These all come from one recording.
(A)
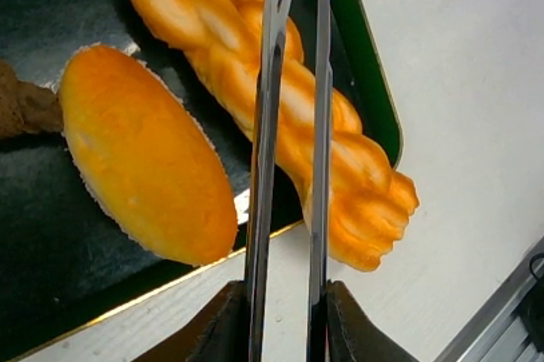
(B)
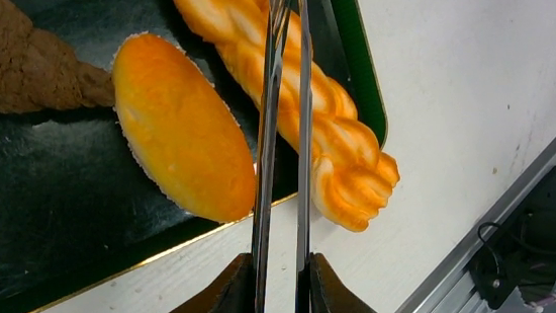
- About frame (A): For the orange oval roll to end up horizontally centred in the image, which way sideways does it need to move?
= right
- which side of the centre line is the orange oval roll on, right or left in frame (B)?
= left
